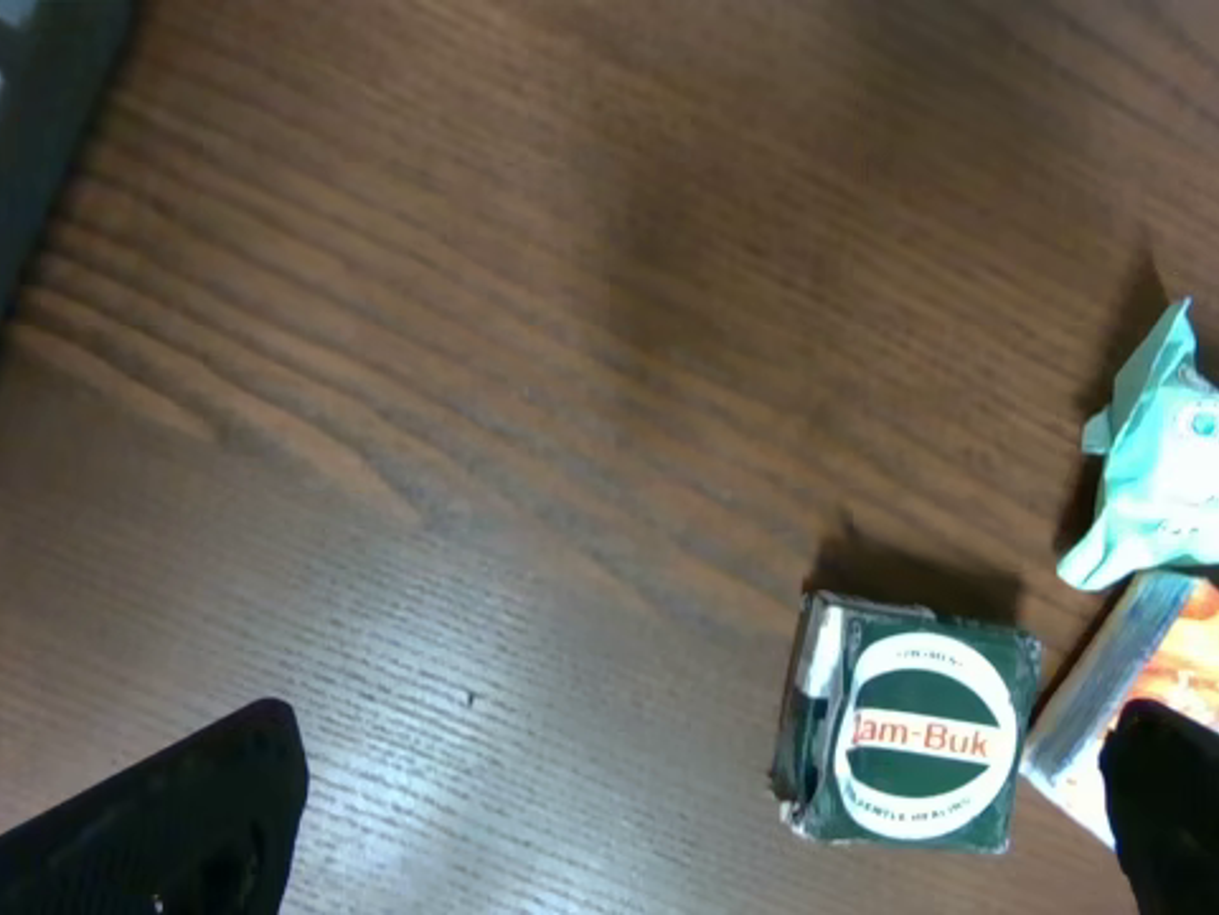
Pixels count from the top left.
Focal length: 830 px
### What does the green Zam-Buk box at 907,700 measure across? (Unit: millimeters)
I'd put it at 65 millimeters.

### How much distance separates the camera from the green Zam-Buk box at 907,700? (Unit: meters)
The green Zam-Buk box at 907,700 sits about 0.217 meters away.

